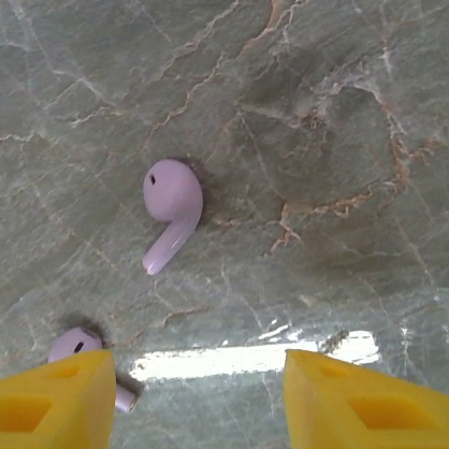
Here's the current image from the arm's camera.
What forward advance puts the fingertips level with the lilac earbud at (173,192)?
27 mm
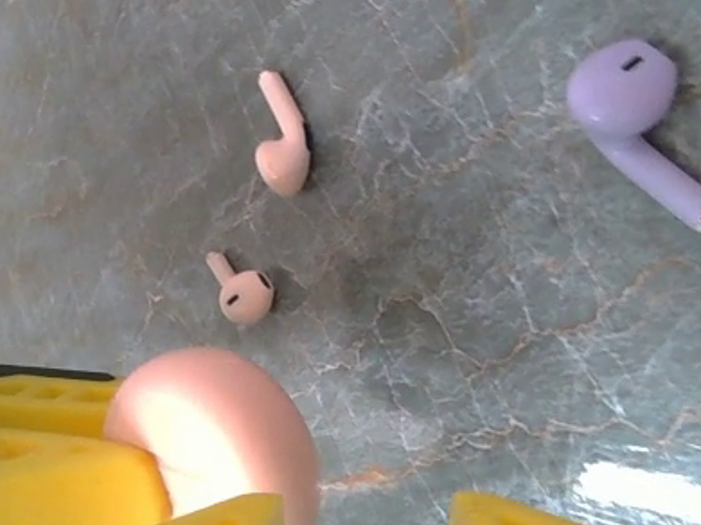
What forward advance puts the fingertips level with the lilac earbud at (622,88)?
40 mm
